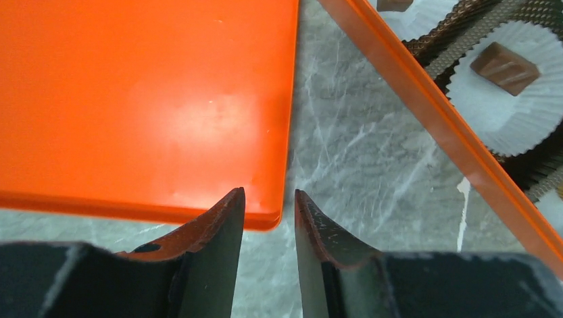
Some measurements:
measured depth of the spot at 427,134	22.5cm
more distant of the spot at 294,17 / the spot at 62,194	the spot at 62,194
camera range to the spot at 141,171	23.8cm
